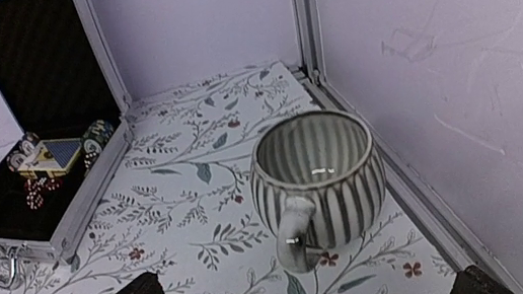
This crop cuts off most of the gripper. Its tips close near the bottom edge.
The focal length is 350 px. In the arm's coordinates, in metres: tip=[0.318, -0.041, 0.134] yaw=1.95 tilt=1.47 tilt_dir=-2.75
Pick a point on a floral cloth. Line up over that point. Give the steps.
Floral cloth: pixel (175, 217)
Where the gripper would land: below the picture
Offset right in the picture ≈ -0.136 m
Offset up in the picture ≈ 0.152 m
Picture right, in the arm's axes = (cos(yaw), sin(yaw)) = (cos(1.95), sin(1.95)) = (-0.370, 0.929)
Picture up, in the arm's axes = (-sin(yaw), cos(yaw)) = (-0.929, -0.370)
Move = offset right × picture right + offset up × picture up = -0.136 × (-0.370, 0.929) + 0.152 × (-0.929, -0.370) = (-0.091, -0.183) m
New position = tip + move = (0.318, -0.041) + (-0.091, -0.183) = (0.227, -0.224) m
Distance to move = √((-0.091)² + (-0.183)²) = 0.204 m
Already lined up (within 0.02 m)? 0.204 ≥ 0.02, so no
